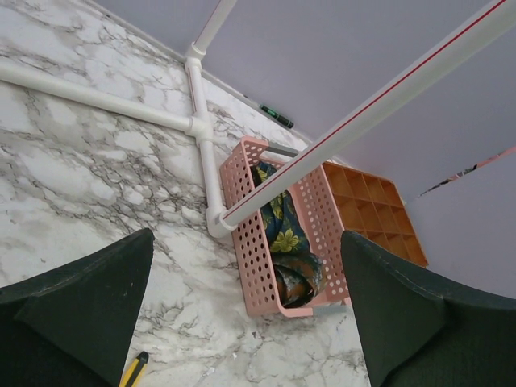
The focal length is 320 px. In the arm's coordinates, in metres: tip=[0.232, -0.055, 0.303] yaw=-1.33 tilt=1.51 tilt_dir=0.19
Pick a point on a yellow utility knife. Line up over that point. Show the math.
Yellow utility knife: pixel (135, 371)
Going straight down, the gripper lands at: (89, 339)
Gap right in the picture ≈ 0.053 m
Gap up in the picture ≈ -0.028 m
Picture right, in the arm's axes = (cos(yaw), sin(yaw)) = (cos(-1.33), sin(-1.33)) = (0.238, -0.971)
Picture up, in the arm's axes = (-sin(yaw), cos(yaw)) = (0.971, 0.238)
Move = gap right × picture right + gap up × picture up = 0.053 × (0.238, -0.971) + (-0.028) × (0.971, 0.238) = (-0.015, -0.058) m
Target = tip + move = (0.232, -0.055) + (-0.015, -0.058) = (0.217, -0.113) m
Distance to move = √((-0.015)² + (-0.058)²) = 0.060 m
Lined up before moving (within 0.02 m)? 0.060 ≥ 0.02, so no
